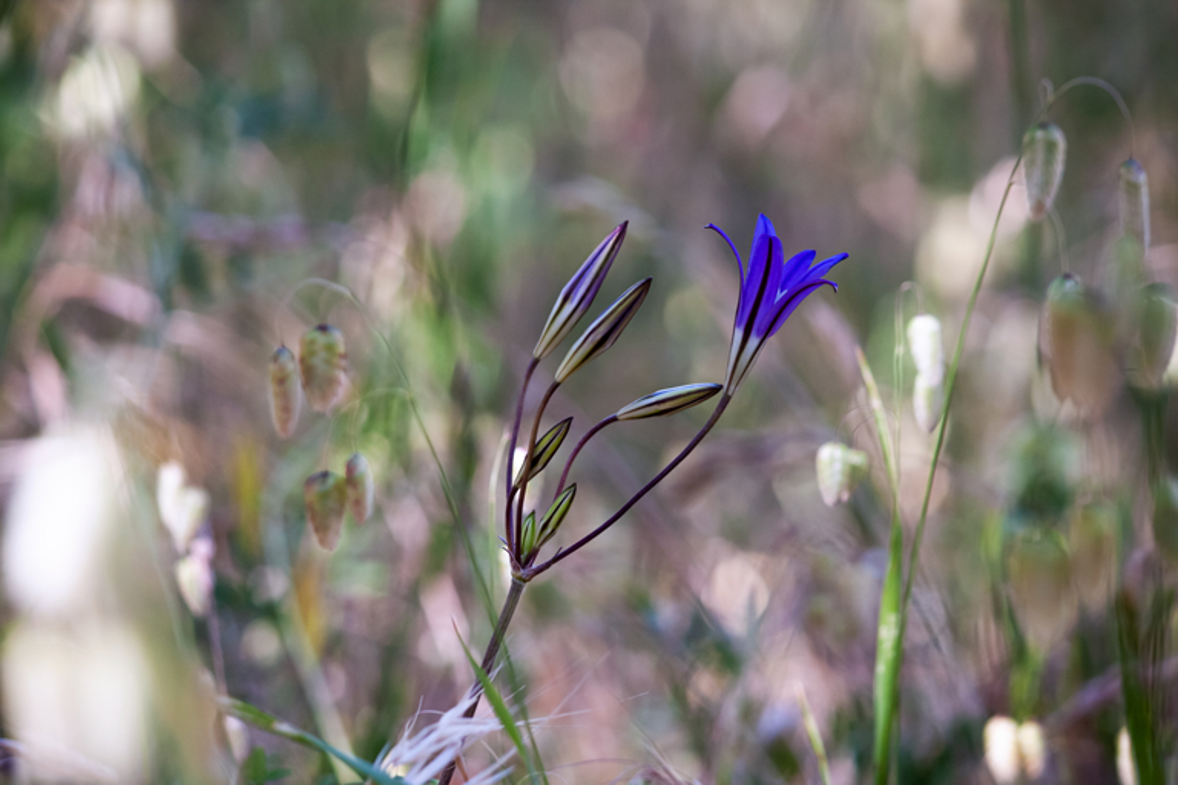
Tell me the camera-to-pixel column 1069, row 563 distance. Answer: 24.4 centimeters
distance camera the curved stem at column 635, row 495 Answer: 19.3 centimeters
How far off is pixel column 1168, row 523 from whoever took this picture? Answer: 23.3 centimeters
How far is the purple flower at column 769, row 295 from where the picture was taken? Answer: 20.1 centimeters
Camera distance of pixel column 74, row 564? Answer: 20.6 centimeters
